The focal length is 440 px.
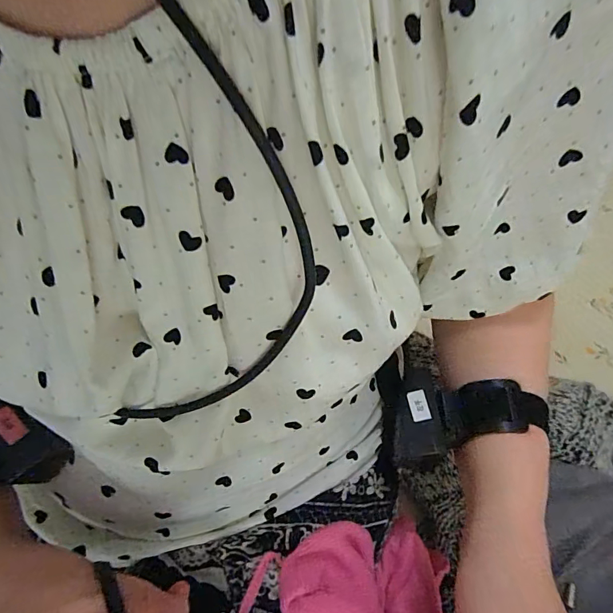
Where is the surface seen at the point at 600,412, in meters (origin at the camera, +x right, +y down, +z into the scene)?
(0.291, 0.106, 0.429)

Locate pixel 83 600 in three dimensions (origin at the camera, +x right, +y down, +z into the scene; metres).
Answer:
(-0.108, 0.142, 0.203)

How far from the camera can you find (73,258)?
0.582 feet

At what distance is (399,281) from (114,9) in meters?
0.158

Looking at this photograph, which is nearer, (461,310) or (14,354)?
(14,354)

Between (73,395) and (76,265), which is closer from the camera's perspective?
(76,265)

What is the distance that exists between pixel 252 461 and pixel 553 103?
0.796ft

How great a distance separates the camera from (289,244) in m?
0.181

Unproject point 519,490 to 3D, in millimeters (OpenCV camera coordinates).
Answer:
(127, 110, 255)

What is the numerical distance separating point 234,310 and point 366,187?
7.8 centimetres

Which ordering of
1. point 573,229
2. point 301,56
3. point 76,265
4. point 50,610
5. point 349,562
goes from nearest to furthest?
point 301,56 < point 76,265 < point 50,610 < point 573,229 < point 349,562

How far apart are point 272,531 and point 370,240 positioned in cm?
21.7

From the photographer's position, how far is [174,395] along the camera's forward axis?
228 mm

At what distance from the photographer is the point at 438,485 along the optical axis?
41.6 cm

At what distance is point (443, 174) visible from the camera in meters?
0.192

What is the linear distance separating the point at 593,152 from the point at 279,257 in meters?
0.162

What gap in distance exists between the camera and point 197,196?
0.576 feet

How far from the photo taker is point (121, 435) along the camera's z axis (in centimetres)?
23.4

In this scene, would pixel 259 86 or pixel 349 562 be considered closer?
pixel 259 86

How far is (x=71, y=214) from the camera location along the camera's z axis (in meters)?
0.171

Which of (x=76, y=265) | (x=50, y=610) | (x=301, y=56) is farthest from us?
(x=50, y=610)

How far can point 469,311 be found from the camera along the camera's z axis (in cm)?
29.9

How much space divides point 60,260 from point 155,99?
74mm
